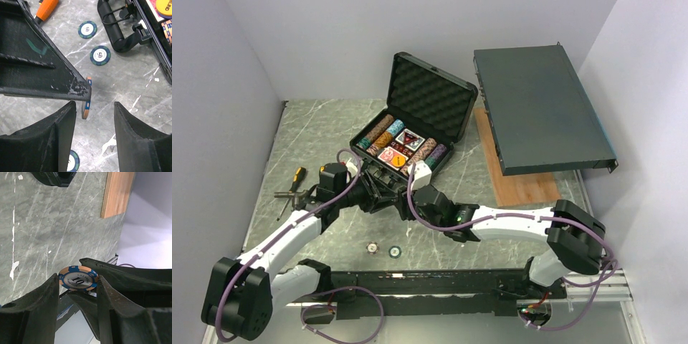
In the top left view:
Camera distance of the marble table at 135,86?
About 10.2 inches

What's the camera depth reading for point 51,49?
About 4.8 inches

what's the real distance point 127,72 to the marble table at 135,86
About 1.1 inches

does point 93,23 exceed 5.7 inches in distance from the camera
Yes

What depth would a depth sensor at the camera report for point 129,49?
About 10.2 inches

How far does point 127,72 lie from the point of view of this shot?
About 10.6 inches

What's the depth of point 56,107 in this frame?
About 11.9 inches

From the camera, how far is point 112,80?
About 10.9 inches

